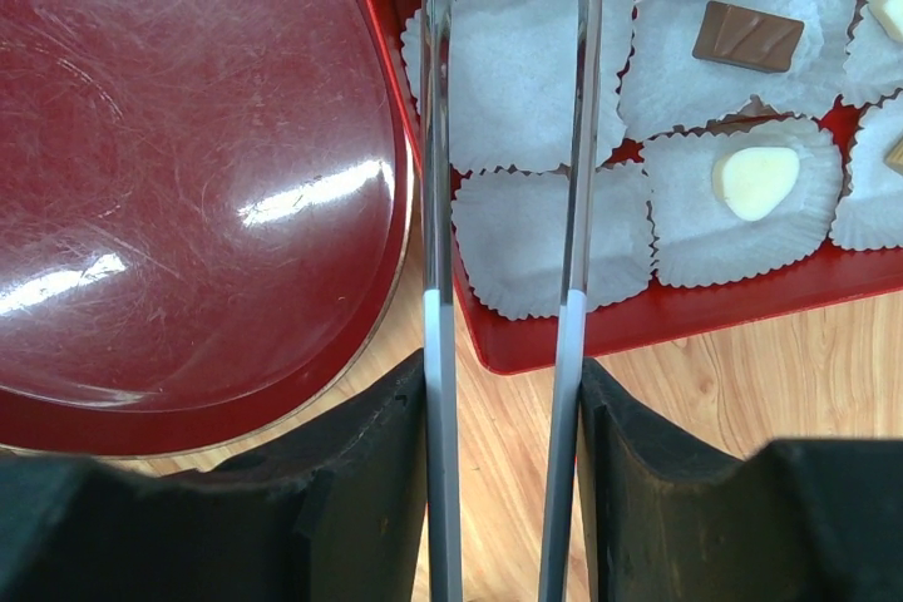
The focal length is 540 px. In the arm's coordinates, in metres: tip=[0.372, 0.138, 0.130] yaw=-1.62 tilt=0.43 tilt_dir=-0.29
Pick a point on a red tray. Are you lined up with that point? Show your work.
Red tray: at (835, 276)
Spot straight below the gripper: (490, 233)
Error right in the picture ≈ 0.143 m
Error up in the picture ≈ -0.012 m
Picture right, in the arm's axes = (cos(yaw), sin(yaw)) = (cos(-1.62), sin(-1.62)) = (-0.049, -0.999)
Picture up, in the arm's axes = (-sin(yaw), cos(yaw)) = (0.999, -0.049)
Move = error right × picture right + error up × picture up = 0.143 × (-0.049, -0.999) + (-0.012) × (0.999, -0.049) = (-0.019, -0.142) m
Goal = tip + move = (0.372, 0.138) + (-0.019, -0.142) = (0.353, -0.004) m
Length of the move = √((-0.019)² + (-0.142)²) = 0.143 m
Lined up (within 0.02 m)? 0.143 ≥ 0.02, so no
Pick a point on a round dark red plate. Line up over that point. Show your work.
Round dark red plate: at (205, 156)
Spot straight below the gripper: (490, 233)
Error right in the picture ≈ -0.118 m
Error up in the picture ≈ 0.037 m
Picture right, in the arm's axes = (cos(yaw), sin(yaw)) = (cos(-1.62), sin(-1.62)) = (-0.049, -0.999)
Picture up, in the arm's axes = (-sin(yaw), cos(yaw)) = (0.999, -0.049)
Move = error right × picture right + error up × picture up = -0.118 × (-0.049, -0.999) + 0.037 × (0.999, -0.049) = (0.043, 0.116) m
Goal = tip + move = (0.372, 0.138) + (0.043, 0.116) = (0.415, 0.254) m
Length of the move = √(0.043² + 0.116²) = 0.124 m
Lined up already (within 0.02 m)? 0.124 ≥ 0.02, so no
